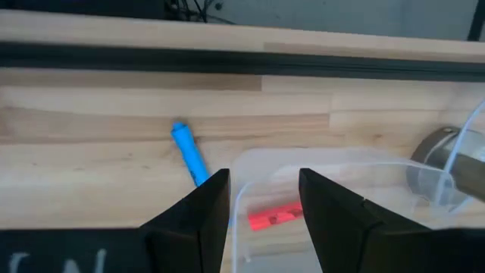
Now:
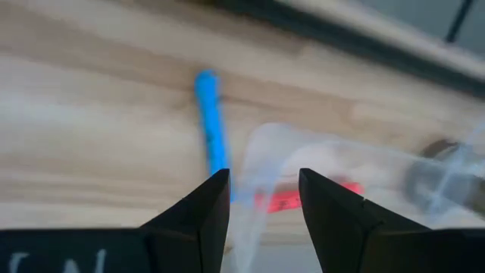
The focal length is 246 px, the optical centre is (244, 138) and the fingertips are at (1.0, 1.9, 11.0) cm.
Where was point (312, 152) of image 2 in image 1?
[296, 165]
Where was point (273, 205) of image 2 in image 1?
[263, 221]
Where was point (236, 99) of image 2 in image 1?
[212, 137]
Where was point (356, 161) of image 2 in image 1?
[344, 167]
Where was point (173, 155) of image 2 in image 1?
[168, 193]
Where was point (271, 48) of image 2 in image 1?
[233, 90]
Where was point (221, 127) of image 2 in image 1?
[202, 162]
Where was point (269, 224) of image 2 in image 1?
[262, 238]
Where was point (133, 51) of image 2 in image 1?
[119, 120]
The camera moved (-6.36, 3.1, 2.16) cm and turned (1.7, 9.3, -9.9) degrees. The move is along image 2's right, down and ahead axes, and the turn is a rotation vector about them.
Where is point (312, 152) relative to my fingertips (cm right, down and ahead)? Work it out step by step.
Match in image 1: (296, 165)
Lens distortion: small
Corrected for the turn = (296, 165) rotated by (-1.7, -9.3, 9.9) degrees = (250, 177)
Shift in x = 250 - 312 = -62 px
Pixels from centre = 250 - 244 = 6 px
Depth = (focal length × move right - pixels from centre × move ahead) / shift = (246 × (-6.36) - 6 × 2.16) / (-62) = (-1564.56 - 12.96) / (-62) = -1577.52 / (-62) = 25.4 cm
Right of the camera = (x - centre x) × depth / focal length = (312 - 244) × 25.4 / 246 = 7.0 cm
Down from the camera = (y - centre y) × depth / focal length = (152 - 138) × 25.4 / 246 = 1.4 cm
Offset = (right, down, depth) - fingertips = (7.0, 1.4, 25.4) - (1.0, 1.9, 11.0) = (6.0, -0.5, 14.4) cm
Would closing now pinch that exact spot? no
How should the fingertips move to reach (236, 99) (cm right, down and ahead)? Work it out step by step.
Match in image 1: (212, 137)
Lens distortion: small
Corrected for the turn = (212, 137) rotated by (-1.7, -9.3, 9.9) degrees = (170, 135)
Shift in x = 170 - 236 = -66 px
Pixels from centre = 170 - 244 = -74 px
Depth = (focal length × move right - pixels from centre × move ahead) / shift = (246 × (-6.36) - (-74) × 2.16) / (-66) = (-1564.56 - (-159.84)) / (-66) = -1404.72 / (-66) = 21.3 cm
Right of the camera = (x - centre x) × depth / focal length = (236 - 244) × 21.3 / 246 = -0.7 cm
Down from the camera = (y - centre y) × depth / focal length = (99 - 138) × 21.3 / 246 = -3.4 cm
Offset = (right, down, depth) - fingertips = (-0.7, -3.4, 21.3) - (1.0, 1.9, 11.0) = (-1.7, -5.3, 10.3) cm
Would closing now pinch that exact spot? no
